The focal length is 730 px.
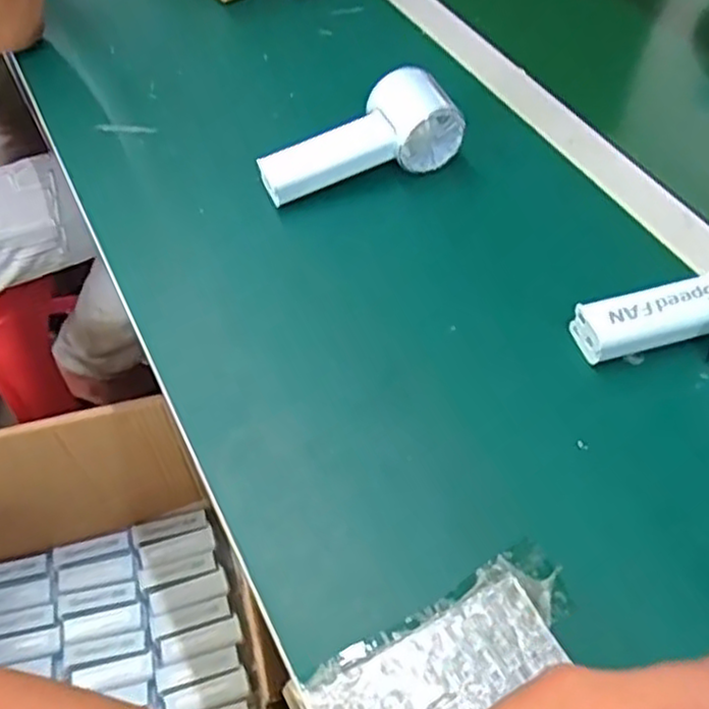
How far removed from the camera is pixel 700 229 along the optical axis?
50.8 centimetres

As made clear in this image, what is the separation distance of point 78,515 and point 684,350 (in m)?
0.795

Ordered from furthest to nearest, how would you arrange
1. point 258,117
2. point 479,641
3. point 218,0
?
point 218,0, point 258,117, point 479,641

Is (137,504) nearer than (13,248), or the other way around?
(13,248)

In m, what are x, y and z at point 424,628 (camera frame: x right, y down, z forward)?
(0.034, 0.132, 0.353)

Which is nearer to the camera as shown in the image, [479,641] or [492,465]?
[479,641]

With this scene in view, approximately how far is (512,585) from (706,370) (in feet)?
0.614

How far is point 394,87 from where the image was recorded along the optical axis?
53.6 centimetres

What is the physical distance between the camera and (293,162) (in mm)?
528

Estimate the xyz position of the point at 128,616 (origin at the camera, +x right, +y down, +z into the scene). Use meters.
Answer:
(-0.291, 0.338, 0.943)

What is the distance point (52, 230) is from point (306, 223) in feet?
1.291

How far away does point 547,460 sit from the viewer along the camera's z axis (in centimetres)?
43.1

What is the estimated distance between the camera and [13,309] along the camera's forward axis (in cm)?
88.0

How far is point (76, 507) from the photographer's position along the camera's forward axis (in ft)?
3.110

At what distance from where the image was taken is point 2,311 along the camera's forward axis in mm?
879

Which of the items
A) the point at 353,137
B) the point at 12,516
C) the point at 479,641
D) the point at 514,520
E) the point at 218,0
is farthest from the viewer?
the point at 12,516

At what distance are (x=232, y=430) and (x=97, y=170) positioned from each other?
0.815ft

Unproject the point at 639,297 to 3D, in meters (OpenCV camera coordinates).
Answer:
(0.173, -0.034, 0.445)

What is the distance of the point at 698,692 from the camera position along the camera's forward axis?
0.747 ft

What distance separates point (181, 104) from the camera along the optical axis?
62.1cm

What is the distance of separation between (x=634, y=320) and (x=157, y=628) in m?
0.745

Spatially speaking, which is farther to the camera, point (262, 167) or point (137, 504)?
point (137, 504)

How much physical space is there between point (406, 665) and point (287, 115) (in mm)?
440
